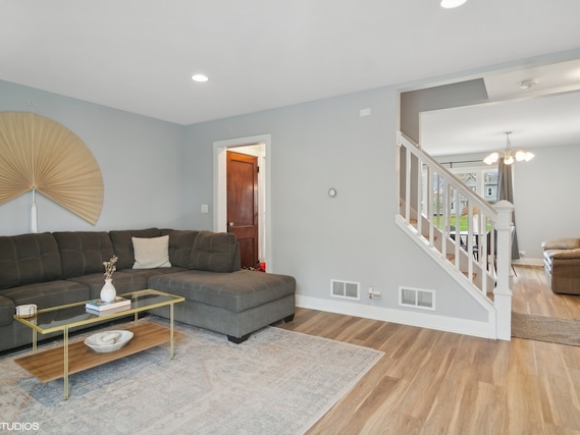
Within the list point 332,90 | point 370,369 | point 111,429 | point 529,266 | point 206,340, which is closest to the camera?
point 111,429

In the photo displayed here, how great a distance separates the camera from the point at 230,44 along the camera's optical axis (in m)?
2.77

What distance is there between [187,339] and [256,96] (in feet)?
8.85

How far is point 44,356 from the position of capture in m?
2.40

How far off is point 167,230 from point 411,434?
3832 mm

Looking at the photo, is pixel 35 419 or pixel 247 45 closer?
pixel 35 419

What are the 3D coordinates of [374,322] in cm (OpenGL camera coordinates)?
(89, -111, -378)

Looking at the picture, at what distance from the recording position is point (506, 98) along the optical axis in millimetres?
4054

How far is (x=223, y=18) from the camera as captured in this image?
240cm

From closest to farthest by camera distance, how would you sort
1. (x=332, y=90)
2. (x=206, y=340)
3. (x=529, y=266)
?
(x=206, y=340)
(x=332, y=90)
(x=529, y=266)

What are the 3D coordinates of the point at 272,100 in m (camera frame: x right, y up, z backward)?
(-0.21, 1.39, -4.21)

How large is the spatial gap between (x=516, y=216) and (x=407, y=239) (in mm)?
5619

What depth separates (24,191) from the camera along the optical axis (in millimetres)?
3664

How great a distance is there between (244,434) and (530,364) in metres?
2.29

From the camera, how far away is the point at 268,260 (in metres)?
4.62

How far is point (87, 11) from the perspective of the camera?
2.29 m

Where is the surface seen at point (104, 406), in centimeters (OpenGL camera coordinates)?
(-111, -114, -210)

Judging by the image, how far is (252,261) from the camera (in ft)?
19.9

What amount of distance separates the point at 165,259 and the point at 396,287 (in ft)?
8.99

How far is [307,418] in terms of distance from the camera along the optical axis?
2.03 m

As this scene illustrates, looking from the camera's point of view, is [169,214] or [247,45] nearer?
[247,45]

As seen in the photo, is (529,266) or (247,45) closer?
(247,45)

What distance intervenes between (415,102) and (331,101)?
1.22m
